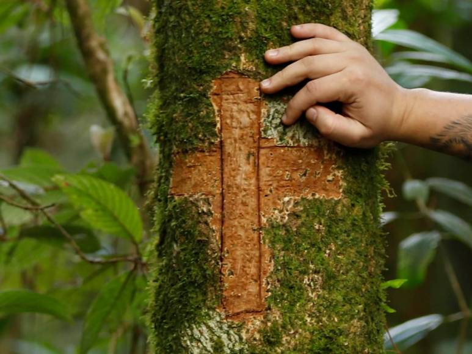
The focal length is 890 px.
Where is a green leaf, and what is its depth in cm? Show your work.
Pixel: (102, 205)
Opposite edges: (58, 175), (141, 232)
Size in the image = √((141 − 58)² + (232 − 175)²) = 101 px
True size ≈ 13.0 cm
Depth = focal length × true size / size in the image = 890 × 13.0 / 101 = 114.6 cm
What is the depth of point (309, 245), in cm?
83.7
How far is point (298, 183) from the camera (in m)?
0.843
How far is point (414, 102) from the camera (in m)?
0.904
